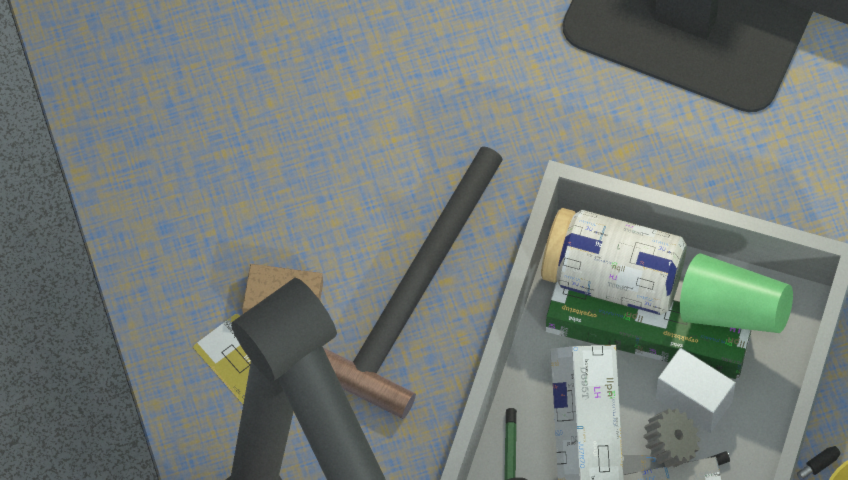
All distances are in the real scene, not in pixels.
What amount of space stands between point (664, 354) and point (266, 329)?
2.737 ft

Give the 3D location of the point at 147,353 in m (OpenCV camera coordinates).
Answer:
(-0.260, 0.107, 3.445)

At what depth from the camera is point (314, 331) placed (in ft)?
8.74

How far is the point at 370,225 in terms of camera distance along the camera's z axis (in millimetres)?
3497

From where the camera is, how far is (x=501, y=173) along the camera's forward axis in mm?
3518

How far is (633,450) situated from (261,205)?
0.43 metres

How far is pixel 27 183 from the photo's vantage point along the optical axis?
4.48 metres

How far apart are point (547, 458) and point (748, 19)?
0.50m

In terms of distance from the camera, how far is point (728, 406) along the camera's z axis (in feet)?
11.17

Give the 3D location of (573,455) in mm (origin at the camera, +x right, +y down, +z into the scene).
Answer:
(134, 193, 3283)

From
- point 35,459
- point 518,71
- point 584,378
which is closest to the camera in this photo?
point 584,378

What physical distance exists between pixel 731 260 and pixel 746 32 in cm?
24.1

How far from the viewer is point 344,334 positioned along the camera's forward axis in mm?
3450

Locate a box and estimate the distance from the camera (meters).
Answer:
[646,331], 3.402 meters

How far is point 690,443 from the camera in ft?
10.92

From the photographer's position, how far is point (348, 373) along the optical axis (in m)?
3.40

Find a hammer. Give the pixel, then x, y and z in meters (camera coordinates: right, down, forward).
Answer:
[411,293], at (-0.012, 0.050, 3.440)

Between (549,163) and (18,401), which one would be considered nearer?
(549,163)

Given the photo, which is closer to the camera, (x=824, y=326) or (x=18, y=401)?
(x=824, y=326)
